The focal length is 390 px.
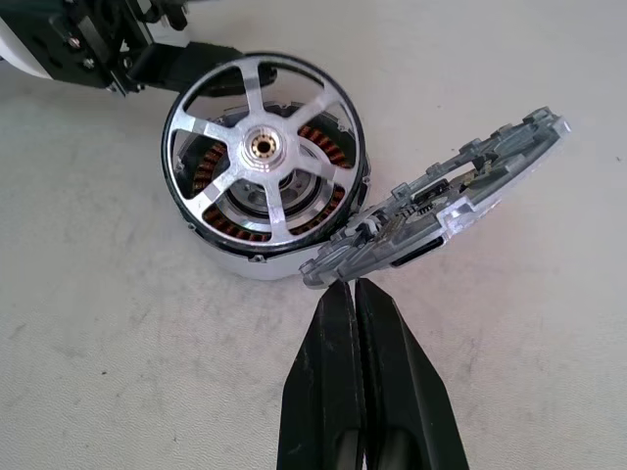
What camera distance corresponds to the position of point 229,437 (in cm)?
15.9

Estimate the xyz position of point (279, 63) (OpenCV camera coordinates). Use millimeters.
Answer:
(-11, -64, 144)

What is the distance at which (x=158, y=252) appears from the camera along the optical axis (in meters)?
0.194

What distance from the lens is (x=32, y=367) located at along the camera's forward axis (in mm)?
169

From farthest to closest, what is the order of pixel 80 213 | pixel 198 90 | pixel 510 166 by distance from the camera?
pixel 80 213
pixel 198 90
pixel 510 166

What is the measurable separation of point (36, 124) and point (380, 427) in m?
0.258

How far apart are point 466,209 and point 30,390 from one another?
0.189 meters

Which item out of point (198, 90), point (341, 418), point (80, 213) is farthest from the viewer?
point (80, 213)

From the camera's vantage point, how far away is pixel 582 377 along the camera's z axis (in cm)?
17.1

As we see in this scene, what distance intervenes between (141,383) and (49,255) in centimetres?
8.3

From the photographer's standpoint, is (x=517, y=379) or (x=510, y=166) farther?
(x=517, y=379)

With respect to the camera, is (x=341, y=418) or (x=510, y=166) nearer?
(x=341, y=418)

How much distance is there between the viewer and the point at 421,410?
0.204 feet

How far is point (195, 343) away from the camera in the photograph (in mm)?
175

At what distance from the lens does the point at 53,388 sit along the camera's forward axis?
0.165 m

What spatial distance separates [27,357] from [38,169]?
0.104 m

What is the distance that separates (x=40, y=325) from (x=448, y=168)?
7.40 inches

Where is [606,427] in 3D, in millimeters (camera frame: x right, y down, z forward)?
(127, 83, 162)

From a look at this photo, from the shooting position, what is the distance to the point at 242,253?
150mm

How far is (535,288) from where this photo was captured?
18.8 cm

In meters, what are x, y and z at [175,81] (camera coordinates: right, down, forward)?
(-0.056, -0.063, 0.159)

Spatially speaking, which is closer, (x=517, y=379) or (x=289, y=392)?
(x=289, y=392)

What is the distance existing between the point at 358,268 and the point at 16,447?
0.530 ft
